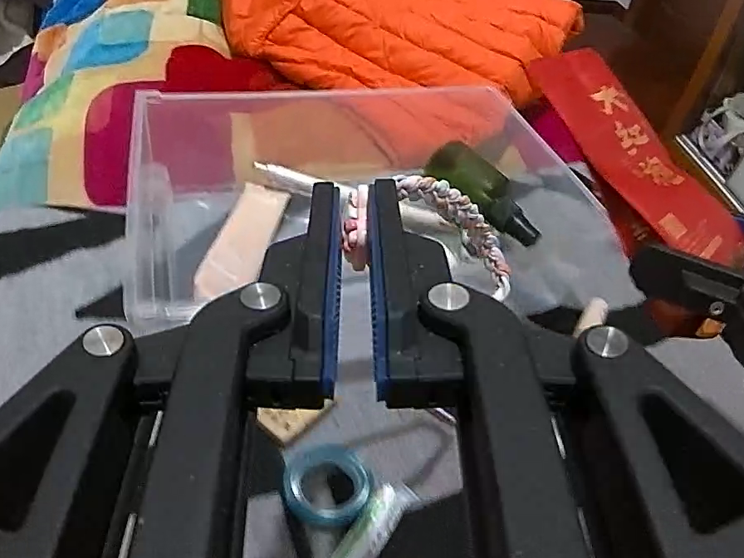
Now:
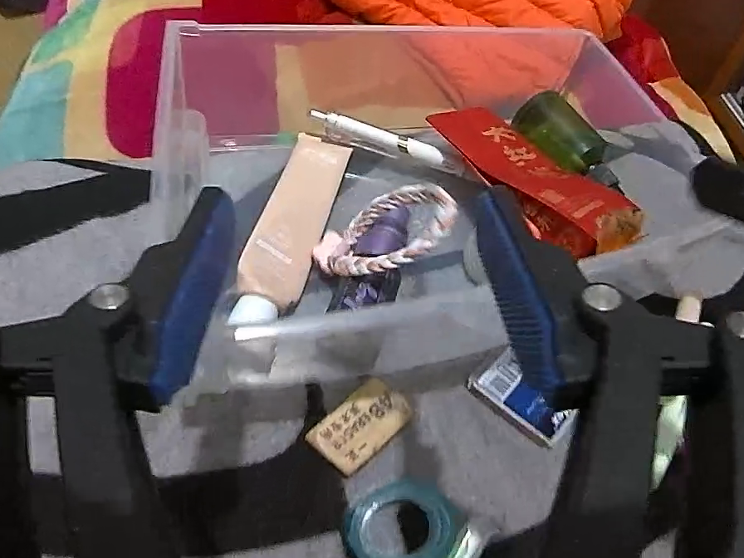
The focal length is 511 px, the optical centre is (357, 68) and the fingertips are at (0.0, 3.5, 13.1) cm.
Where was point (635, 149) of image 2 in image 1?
[543, 185]
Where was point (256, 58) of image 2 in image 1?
[213, 122]
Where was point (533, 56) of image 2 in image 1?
[457, 112]
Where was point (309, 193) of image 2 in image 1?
[253, 230]
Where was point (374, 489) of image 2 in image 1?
[308, 458]
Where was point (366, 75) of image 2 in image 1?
[309, 133]
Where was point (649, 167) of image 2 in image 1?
[554, 200]
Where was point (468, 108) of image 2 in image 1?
[400, 159]
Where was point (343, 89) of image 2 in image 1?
[288, 146]
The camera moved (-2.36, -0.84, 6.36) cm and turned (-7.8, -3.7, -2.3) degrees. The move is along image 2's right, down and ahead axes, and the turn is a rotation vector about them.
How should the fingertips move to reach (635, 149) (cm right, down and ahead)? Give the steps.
Match in image 1: (543, 185)
Lens distortion: too large to triangulate
Estimated depth ≈ 26.2 cm
Right of the camera ≈ 16.1 cm
Down from the camera ≈ 4.7 cm
Offset = (right, down, depth) - fingertips = (16.1, 4.7, 26.2) - (0.0, 3.5, 13.1) = (16.1, 1.2, 13.1) cm
Is that point where the fingertips would close? no
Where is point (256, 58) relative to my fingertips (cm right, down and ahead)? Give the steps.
Match in image 1: (213, 122)
Lens distortion: too large to triangulate
Estimated depth ≈ 25.9 cm
Right of the camera = (x - centre x) * depth / focal length = (256 - 357) * 25.9 / 511 = -5.1 cm
Down from the camera = (y - centre y) * depth / focal length = (58 - 68) * 25.9 / 511 = -0.5 cm
Offset = (right, down, depth) - fingertips = (-5.1, -0.5, 25.9) - (0.0, 3.5, 13.1) = (-5.1, -4.0, 12.8) cm
Is that point where the fingertips would close? no
